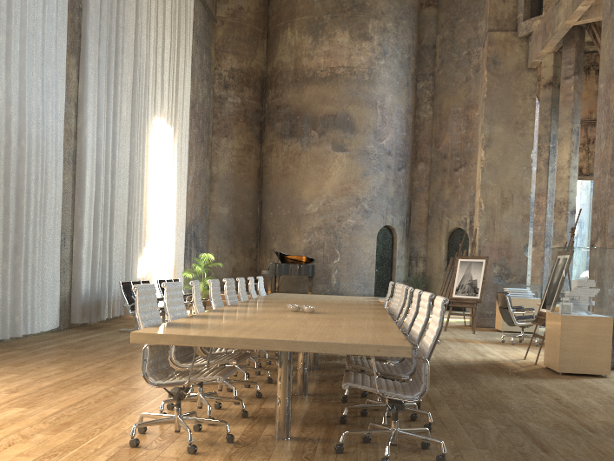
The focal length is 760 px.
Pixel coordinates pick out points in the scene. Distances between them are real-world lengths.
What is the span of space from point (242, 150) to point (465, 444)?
2057 centimetres

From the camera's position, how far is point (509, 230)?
17171 mm

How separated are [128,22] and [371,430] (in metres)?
12.1

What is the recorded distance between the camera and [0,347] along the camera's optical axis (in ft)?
31.2

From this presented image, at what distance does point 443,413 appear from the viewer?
636 cm

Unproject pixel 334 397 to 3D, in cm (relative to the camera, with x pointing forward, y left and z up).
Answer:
(692, -26, -152)

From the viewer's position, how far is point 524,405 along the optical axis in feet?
22.8

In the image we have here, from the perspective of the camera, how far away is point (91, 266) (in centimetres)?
1323

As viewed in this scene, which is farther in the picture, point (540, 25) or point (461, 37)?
point (461, 37)

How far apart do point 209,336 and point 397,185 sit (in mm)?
20854

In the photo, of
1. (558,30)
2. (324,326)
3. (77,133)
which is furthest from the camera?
(558,30)

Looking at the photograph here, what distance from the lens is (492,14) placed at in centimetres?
1754

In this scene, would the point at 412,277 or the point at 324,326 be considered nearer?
the point at 324,326

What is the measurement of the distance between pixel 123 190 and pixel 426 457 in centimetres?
1117

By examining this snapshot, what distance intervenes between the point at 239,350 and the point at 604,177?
6322 millimetres

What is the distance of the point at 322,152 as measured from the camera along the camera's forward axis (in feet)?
79.0

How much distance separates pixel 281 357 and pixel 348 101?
19.6m

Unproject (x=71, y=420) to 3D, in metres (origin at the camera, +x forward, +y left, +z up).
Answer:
(5.34, 1.70, -1.37)

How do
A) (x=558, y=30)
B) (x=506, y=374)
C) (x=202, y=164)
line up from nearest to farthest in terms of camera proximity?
(x=506, y=374)
(x=558, y=30)
(x=202, y=164)

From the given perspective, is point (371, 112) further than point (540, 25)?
Yes

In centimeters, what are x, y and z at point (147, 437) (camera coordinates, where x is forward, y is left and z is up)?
(493, 106, -137)

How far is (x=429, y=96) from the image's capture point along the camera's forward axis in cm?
2590

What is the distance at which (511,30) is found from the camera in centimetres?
1749
